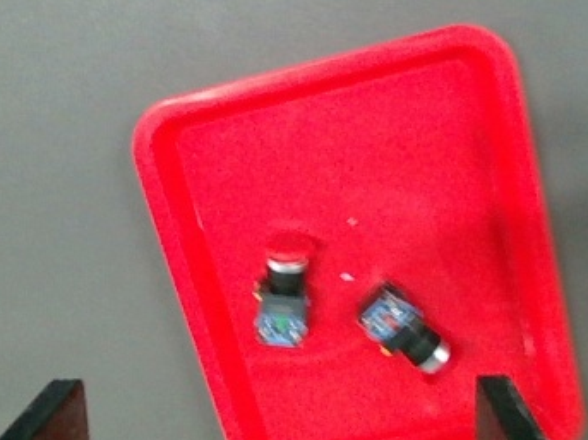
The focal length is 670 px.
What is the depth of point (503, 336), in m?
0.50
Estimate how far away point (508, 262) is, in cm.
49.0
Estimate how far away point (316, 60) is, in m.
0.46
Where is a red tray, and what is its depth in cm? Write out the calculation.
Location: (391, 149)
Opposite edges: (186, 321), (549, 229)
Apparent size = √((549 - 186)² + (321 - 229)²) = 374 px
Actual size ≈ 27.2 cm
Distance from the camera = focal length × actual size / apparent size = 670 × 27.2 / 374 = 48.7 cm
